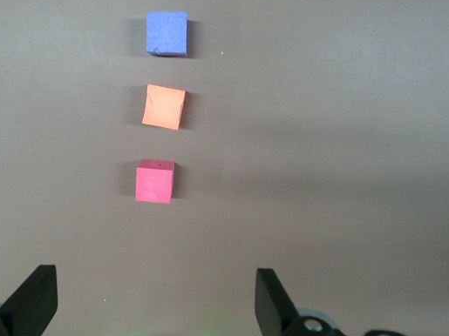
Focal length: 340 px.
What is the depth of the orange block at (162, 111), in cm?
54.1
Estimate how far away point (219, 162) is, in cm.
61.5
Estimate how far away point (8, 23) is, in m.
0.57
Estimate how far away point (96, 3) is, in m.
0.56
